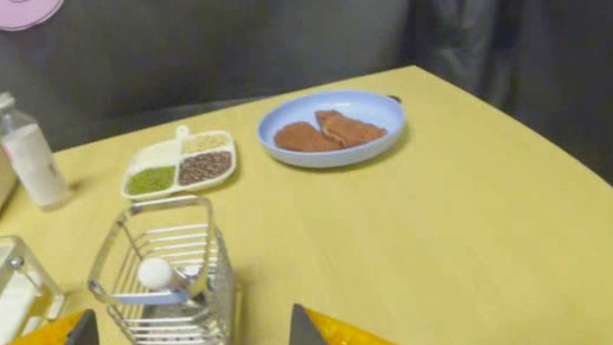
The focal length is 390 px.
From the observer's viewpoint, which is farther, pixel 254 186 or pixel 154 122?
pixel 154 122

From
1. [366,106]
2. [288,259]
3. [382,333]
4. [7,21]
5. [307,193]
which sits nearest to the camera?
[382,333]

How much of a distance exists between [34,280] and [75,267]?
0.08m

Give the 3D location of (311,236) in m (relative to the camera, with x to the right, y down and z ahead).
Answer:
(0.006, 0.069, 0.365)

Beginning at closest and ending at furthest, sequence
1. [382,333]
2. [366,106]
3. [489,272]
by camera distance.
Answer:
[382,333] → [489,272] → [366,106]

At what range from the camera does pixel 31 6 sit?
61.2 cm

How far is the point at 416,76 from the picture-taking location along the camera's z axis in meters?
0.65

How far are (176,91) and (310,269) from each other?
23.42 inches

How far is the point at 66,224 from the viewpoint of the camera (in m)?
0.43

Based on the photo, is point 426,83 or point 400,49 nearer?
point 426,83

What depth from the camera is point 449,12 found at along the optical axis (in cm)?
70.3

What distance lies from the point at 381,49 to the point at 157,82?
469 millimetres

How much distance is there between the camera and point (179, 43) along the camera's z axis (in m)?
0.71

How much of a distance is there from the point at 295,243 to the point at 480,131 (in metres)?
0.30

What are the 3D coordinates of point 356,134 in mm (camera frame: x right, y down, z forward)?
(64, -54, 487)

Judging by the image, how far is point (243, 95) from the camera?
78.6cm

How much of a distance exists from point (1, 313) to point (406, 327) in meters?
0.36

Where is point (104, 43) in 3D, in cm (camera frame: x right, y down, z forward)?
(-40.4, -31.6, 68.9)

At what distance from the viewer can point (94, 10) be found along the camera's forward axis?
647mm

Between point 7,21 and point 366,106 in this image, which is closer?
point 366,106

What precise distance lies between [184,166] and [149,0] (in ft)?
1.46

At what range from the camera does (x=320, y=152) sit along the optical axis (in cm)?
42.9

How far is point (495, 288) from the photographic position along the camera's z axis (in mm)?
282
